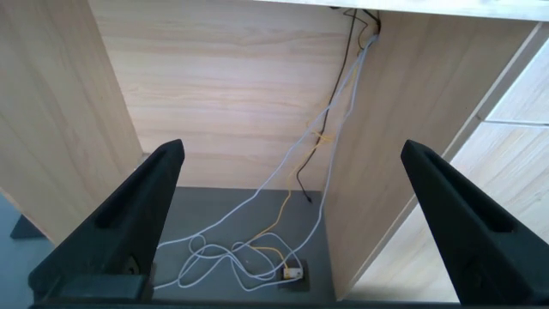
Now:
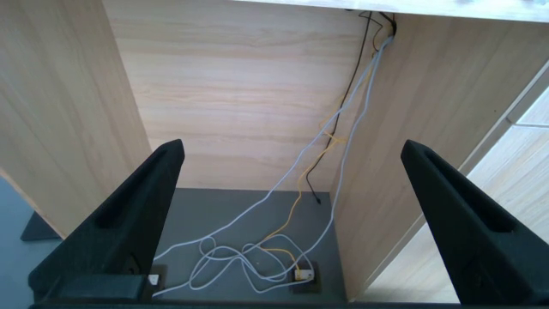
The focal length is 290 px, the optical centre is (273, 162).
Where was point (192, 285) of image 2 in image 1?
[181, 283]
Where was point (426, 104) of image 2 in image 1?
[407, 102]
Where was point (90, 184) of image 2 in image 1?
[74, 181]
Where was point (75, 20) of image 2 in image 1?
[57, 17]
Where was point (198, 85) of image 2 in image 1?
[186, 83]
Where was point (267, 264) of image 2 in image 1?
[256, 263]
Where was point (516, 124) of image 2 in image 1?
[486, 120]
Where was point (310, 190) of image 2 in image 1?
[301, 188]
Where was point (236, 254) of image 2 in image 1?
[225, 252]
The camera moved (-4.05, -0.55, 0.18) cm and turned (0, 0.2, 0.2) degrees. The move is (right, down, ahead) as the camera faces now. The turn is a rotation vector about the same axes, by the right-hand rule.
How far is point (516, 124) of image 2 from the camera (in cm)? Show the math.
Same point in image 1: (486, 120)
Lens distortion: small
Without the rotation = (486, 120) rotated by (0, -0.2, -0.2) degrees = (484, 119)
Disparity in x = 484 - 516 = -32 px
Pixels from centre = 484 - 273 = 211 px
Depth = (focal length * move right - pixels from centre * move ahead) / disparity = (290 * (-4.05) - 211 * 0.18) / (-32) = (-1174.5 - 37.98) / (-32) = -1212.48 / (-32) = 37.9 cm
